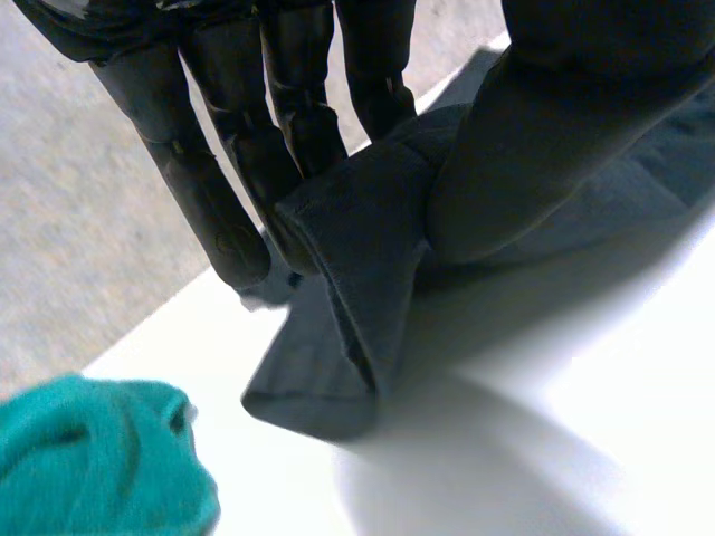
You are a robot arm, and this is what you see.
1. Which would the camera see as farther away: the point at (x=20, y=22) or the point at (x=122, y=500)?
the point at (x=20, y=22)
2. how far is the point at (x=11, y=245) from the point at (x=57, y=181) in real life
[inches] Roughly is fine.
~4in
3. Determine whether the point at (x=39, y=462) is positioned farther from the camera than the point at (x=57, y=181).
no
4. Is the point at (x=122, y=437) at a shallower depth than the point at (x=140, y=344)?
yes
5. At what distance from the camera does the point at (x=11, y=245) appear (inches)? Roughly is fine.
~22in
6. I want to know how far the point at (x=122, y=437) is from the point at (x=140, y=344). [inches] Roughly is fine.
~14in
